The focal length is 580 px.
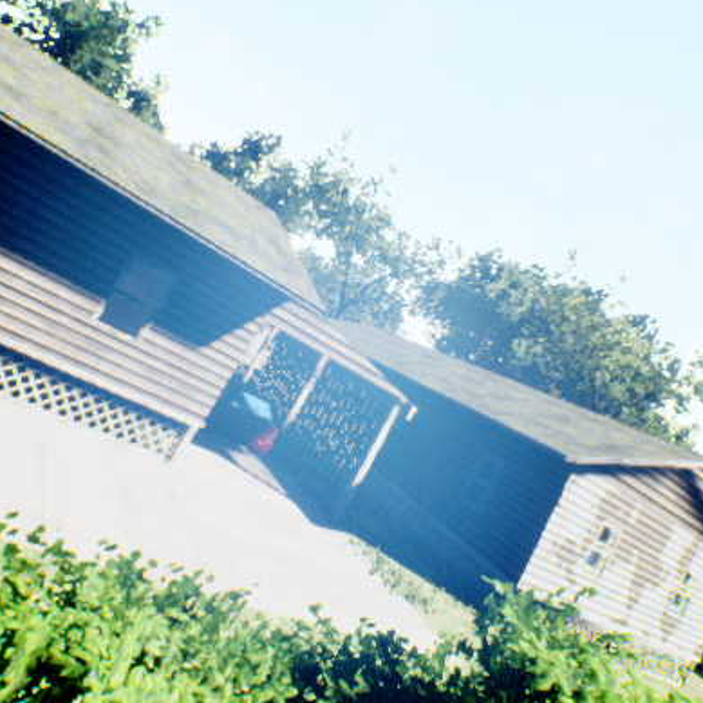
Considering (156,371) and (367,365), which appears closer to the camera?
(156,371)

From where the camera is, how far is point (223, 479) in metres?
14.2

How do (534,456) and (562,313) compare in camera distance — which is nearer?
(534,456)

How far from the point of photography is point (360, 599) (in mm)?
11711

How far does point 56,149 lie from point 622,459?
48.6 feet

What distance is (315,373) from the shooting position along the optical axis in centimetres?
1980

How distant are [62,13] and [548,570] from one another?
85289 millimetres

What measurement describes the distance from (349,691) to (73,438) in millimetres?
9853

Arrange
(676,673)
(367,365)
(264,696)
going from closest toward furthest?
(264,696)
(367,365)
(676,673)

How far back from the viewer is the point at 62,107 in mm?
11412

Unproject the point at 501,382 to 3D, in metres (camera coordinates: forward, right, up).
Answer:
(23.86, 6.22, -1.16)

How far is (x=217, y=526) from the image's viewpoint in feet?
36.8

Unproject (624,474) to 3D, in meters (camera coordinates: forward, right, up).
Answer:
(16.46, 7.70, -3.37)

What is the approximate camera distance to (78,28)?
7153 centimetres

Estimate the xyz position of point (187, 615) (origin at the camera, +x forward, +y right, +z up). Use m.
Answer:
(3.23, -0.84, -1.35)

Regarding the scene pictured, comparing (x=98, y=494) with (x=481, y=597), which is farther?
(x=481, y=597)

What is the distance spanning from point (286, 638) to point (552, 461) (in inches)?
535

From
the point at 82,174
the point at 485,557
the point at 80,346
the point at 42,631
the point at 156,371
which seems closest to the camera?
the point at 42,631

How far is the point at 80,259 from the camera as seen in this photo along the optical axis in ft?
36.7

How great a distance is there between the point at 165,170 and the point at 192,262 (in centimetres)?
251

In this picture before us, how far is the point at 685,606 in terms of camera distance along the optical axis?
19.5 metres

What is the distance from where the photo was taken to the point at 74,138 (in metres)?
10.3

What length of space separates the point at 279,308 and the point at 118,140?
505 centimetres
